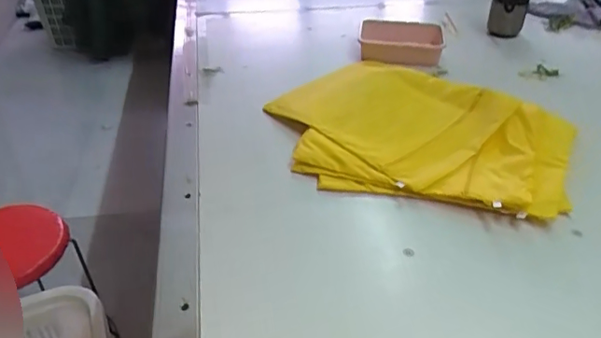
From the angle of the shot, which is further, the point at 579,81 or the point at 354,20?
the point at 354,20

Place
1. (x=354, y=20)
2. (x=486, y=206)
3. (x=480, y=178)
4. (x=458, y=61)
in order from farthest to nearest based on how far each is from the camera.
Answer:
1. (x=354, y=20)
2. (x=458, y=61)
3. (x=480, y=178)
4. (x=486, y=206)

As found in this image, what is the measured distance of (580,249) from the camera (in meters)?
0.65

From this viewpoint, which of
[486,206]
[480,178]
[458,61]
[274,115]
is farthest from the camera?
[458,61]

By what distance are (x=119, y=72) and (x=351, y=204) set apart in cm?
196.1

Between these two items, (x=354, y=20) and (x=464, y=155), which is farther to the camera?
(x=354, y=20)

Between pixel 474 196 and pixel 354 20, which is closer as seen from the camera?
pixel 474 196

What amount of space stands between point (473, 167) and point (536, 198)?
0.11 meters

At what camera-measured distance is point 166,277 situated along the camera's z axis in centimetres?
60.7

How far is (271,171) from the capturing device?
0.75 meters

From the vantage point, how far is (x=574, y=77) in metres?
1.05

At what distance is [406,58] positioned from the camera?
3.559 feet

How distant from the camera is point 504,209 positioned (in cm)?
66.2

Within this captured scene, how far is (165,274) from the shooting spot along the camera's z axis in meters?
0.61

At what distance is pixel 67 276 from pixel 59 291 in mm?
197

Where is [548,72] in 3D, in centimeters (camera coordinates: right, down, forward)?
(48.7, -19.0, 102.8)

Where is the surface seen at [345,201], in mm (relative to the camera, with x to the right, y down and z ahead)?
(62, 44, 715)

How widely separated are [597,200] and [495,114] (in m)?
0.20

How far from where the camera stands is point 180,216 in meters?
0.67

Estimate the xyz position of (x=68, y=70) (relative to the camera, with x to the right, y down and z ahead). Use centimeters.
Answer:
(-114.7, -48.7, 258.5)

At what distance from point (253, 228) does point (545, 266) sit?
360 mm

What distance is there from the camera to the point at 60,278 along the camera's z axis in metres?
1.28

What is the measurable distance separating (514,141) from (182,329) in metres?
0.54
